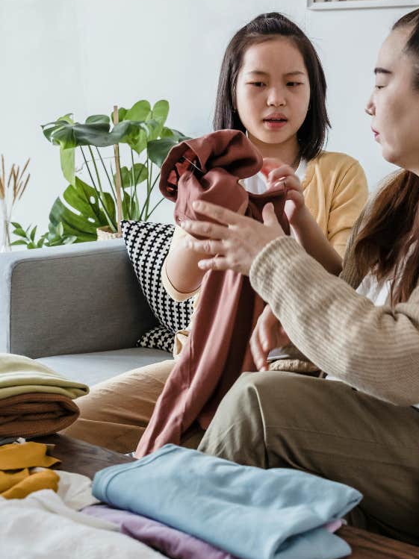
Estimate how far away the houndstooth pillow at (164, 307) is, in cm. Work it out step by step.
Edge pixels: (151, 222), (171, 352)
True size ≈ 36.3 cm
Size in pixels = √((171 - 151)² + (352 - 222)²) = 132 px
Focal length ≈ 930 px
Depth = focal length · true size / size in pixels = 930 · 36.3 / 132 = 255.8 cm
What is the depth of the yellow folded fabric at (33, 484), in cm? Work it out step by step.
Edge pixels: (0, 491), (58, 486)
True size ≈ 7.5 cm
Size in pixels = √((58 - 0)² + (491 - 486)²) = 58 px
Depth = focal length · true size / size in pixels = 930 · 7.5 / 58 = 120.3 cm
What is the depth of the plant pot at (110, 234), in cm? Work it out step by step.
Edge pixels: (96, 234), (121, 233)
True size ≈ 8.4 cm
Size in pixels = √((121 - 96)² + (234 - 233)²) = 25 px
Depth = focal length · true size / size in pixels = 930 · 8.4 / 25 = 312.5 cm
